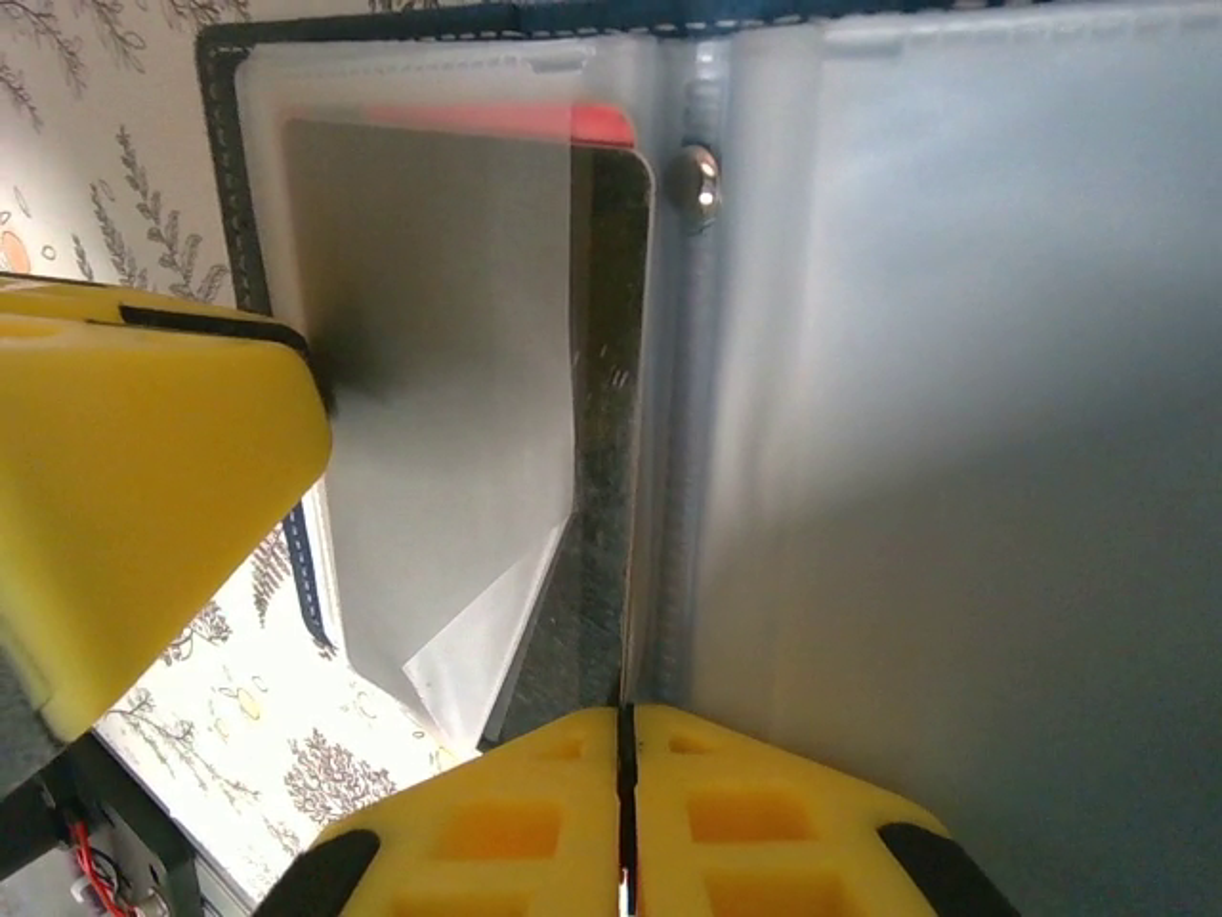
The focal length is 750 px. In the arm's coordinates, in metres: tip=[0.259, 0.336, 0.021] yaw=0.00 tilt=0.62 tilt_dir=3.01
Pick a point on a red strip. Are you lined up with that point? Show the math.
Red strip: at (506, 119)
Where the gripper would land, going straight down: (656, 710)
Offset right in the image ~ -0.016 m
Offset up in the image ~ 0.072 m
Image right, in the arm's axes = (cos(yaw), sin(yaw)) = (cos(0.00), sin(0.00)) = (1.000, 0.000)
Image up, in the arm's axes = (-sin(yaw), cos(yaw)) = (0.000, 1.000)
Move = offset right * image right + offset up * image up = -0.016 * (1.000, 0.000) + 0.072 * (0.000, 1.000) = (-0.016, 0.072) m
New position = tip + move = (0.259, 0.336) + (-0.016, 0.072) = (0.243, 0.408) m
Distance to move = sqrt((-0.016)**2 + 0.072**2) = 0.074 m
Lined up (within 0.02 m)? 0.074 >= 0.02, so no
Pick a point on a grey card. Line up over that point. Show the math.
Grey card: at (430, 383)
Where the gripper would land, going straight down: (656, 710)
Offset right in the image ~ -0.034 m
Offset up in the image ~ 0.040 m
Image right, in the arm's axes = (cos(yaw), sin(yaw)) = (cos(0.00), sin(0.00)) = (1.000, 0.000)
Image up, in the arm's axes = (-sin(yaw), cos(yaw)) = (0.000, 1.000)
Move = offset right * image right + offset up * image up = -0.034 * (1.000, 0.000) + 0.040 * (0.000, 1.000) = (-0.034, 0.040) m
New position = tip + move = (0.259, 0.336) + (-0.034, 0.040) = (0.225, 0.376) m
Distance to move = sqrt((-0.034)**2 + 0.040**2) = 0.052 m
Already lined up (within 0.02 m)? 0.052 >= 0.02, so no
